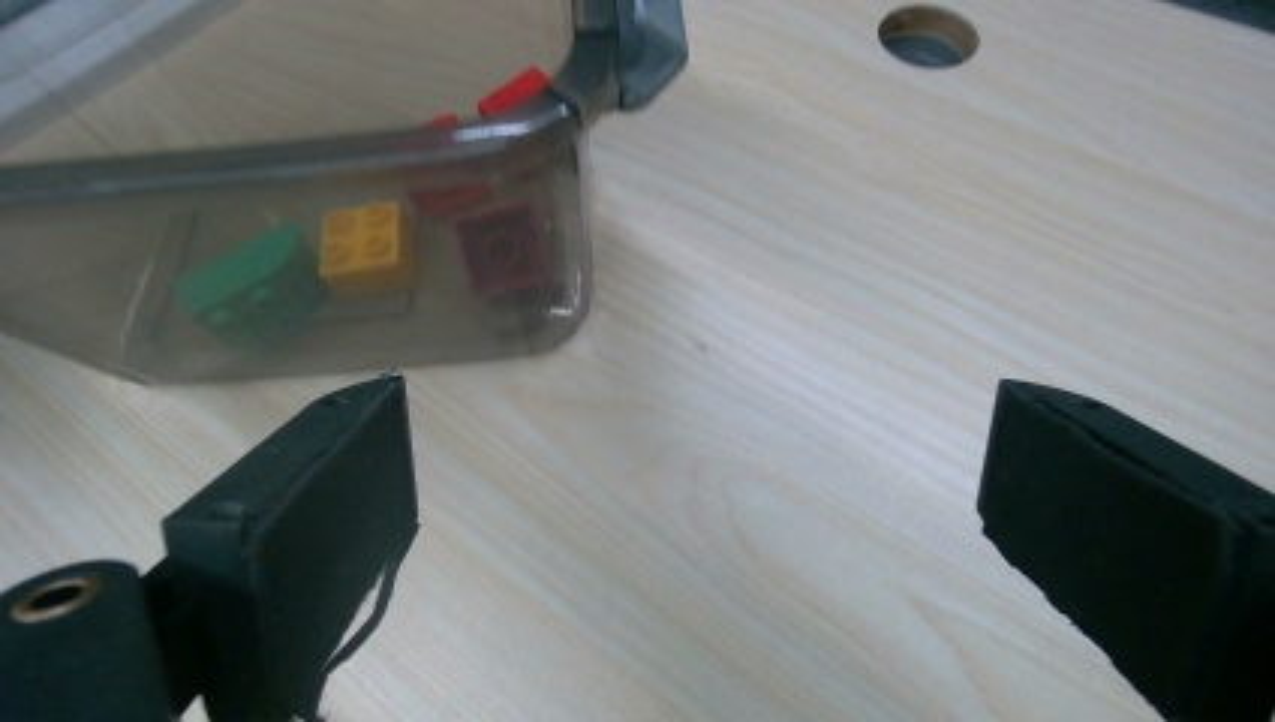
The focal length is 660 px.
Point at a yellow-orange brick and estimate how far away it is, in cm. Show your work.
Pixel: (365, 242)
Opposite edges: (324, 254), (411, 246)
Apparent size = √((411 − 324)² + (254 − 246)²) = 87 px
True size ≈ 2.3 cm
Depth = focal length × true size / apparent size = 660 × 2.3 / 87 = 17.4 cm
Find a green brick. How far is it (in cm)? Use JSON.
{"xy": [242, 281], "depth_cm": 18.5}
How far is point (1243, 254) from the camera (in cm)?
26.6
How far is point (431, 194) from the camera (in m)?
0.15
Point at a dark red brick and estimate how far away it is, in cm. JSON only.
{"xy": [512, 245], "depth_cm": 18.3}
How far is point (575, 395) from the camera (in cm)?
25.2
